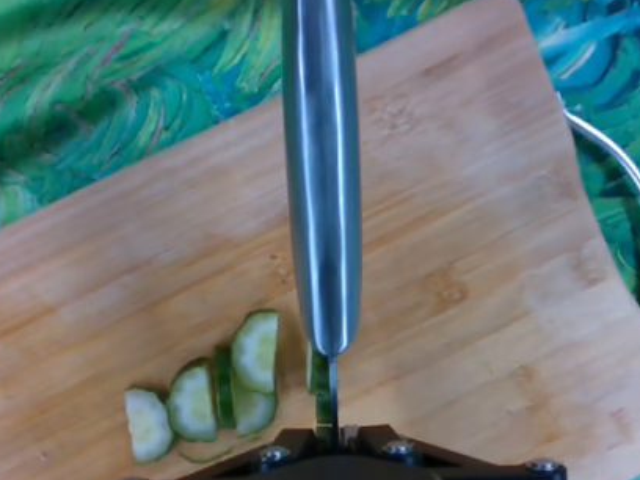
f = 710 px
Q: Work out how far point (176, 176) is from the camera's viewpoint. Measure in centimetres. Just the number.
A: 30.6
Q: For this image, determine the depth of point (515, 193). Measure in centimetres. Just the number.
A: 31.2
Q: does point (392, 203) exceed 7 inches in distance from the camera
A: Yep.
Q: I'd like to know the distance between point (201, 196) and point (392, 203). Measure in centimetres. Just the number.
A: 8.3
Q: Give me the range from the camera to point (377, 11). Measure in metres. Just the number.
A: 0.310
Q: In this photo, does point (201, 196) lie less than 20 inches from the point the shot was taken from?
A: Yep.
